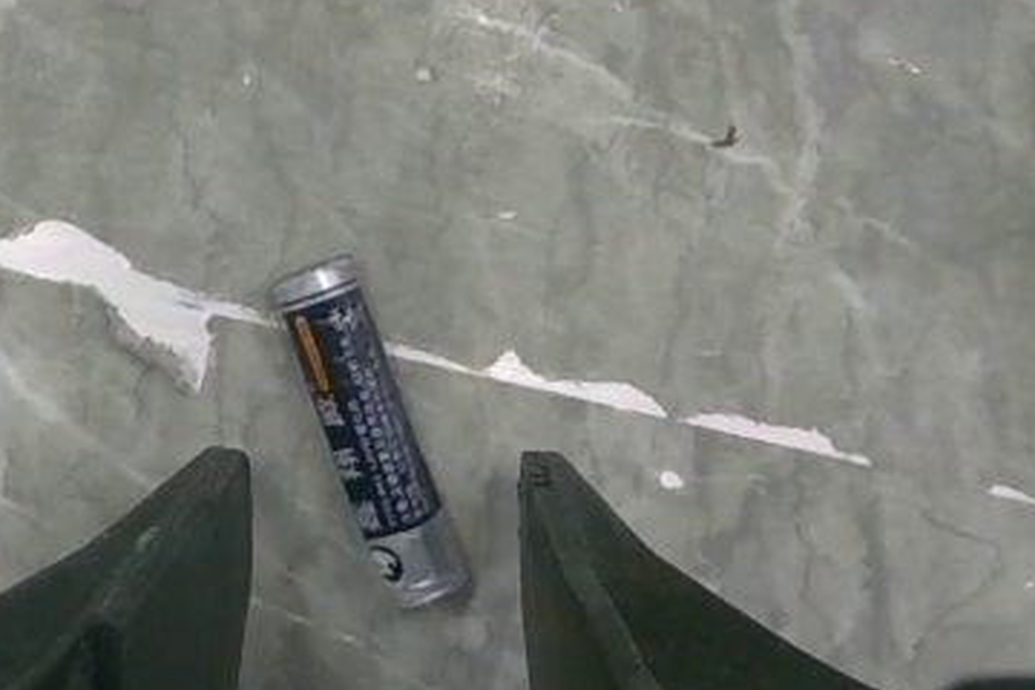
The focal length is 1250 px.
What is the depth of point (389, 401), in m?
0.148
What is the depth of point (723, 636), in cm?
8.9
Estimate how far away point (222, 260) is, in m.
0.151
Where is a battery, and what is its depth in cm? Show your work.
Pixel: (323, 303)
Edge pixels: (310, 268), (433, 603)
Apparent span = √((433 − 310)² + (603 − 268)²) = 357 px
Physical span ≈ 4.3 cm
Depth = focal length × physical span / apparent span = 1250 × 4.3 / 357 = 15.1 cm
